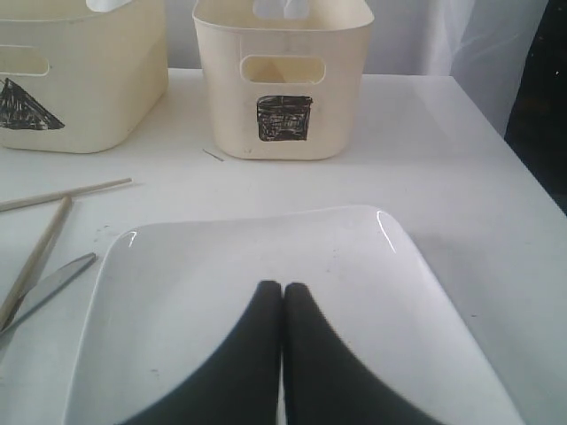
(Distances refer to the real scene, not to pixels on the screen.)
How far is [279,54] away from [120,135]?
22.9 centimetres

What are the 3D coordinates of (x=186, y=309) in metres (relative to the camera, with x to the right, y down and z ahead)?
(-0.070, 0.085, 0.322)

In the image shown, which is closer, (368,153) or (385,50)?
(368,153)

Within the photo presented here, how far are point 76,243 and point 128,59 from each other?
0.733 ft

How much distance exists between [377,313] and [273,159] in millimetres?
231

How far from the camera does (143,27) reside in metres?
0.521

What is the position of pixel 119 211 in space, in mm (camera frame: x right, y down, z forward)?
(-155, 17, 418)

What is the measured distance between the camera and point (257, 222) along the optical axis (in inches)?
15.48

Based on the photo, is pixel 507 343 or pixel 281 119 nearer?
pixel 507 343

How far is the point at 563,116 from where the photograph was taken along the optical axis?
2.234 meters

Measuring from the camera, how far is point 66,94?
1.477 ft

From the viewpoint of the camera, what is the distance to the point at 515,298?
13.36 inches

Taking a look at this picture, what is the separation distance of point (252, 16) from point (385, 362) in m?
0.482

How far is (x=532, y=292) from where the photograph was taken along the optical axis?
1.130 ft

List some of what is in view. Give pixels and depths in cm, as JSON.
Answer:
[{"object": "white plate", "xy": [265, 253], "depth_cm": 36.8}]

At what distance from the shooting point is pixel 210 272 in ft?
1.149

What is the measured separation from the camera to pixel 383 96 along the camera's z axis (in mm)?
640
